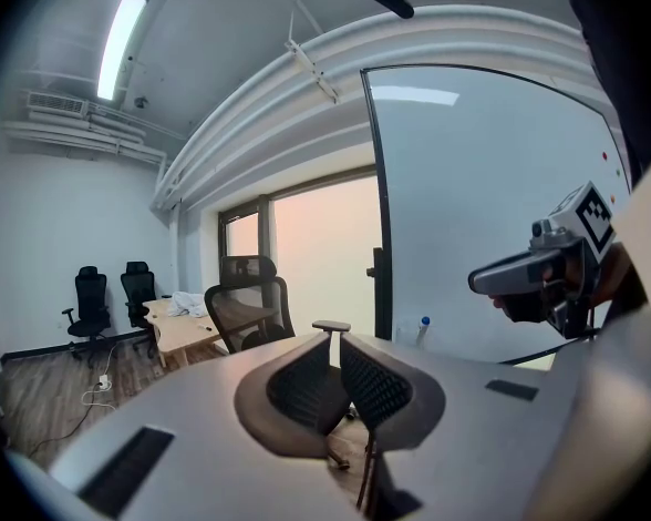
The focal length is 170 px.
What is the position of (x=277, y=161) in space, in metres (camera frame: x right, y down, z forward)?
(-0.382, -0.774, 1.165)

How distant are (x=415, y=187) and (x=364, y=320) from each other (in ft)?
3.67

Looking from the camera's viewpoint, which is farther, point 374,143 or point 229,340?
point 229,340

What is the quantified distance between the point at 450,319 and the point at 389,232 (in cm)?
24.8

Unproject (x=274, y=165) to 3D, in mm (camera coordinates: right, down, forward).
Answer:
(-411, -746, 1183)

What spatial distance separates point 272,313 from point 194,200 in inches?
81.57

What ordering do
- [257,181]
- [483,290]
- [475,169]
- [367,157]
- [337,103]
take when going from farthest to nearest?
[257,181] > [367,157] > [337,103] > [475,169] > [483,290]

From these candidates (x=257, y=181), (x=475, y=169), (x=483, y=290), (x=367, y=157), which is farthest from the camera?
(x=257, y=181)

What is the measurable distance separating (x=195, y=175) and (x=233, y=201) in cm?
47.8

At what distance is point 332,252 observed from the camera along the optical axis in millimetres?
1342

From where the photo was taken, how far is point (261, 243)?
63.03 inches

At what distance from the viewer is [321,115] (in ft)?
2.77

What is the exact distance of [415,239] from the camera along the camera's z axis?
1.111 feet

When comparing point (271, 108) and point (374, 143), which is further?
point (271, 108)

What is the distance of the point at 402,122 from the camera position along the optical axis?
321mm

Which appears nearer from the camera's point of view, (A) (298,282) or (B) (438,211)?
(B) (438,211)

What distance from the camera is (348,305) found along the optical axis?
1.30 m

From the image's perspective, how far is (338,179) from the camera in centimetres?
123.9

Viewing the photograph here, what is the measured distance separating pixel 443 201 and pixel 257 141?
1289 millimetres

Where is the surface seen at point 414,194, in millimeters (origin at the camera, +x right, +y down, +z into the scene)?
(200, -147, 332)

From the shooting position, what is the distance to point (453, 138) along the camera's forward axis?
0.930ft

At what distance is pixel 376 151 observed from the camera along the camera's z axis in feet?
1.15

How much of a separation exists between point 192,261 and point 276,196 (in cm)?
151.8
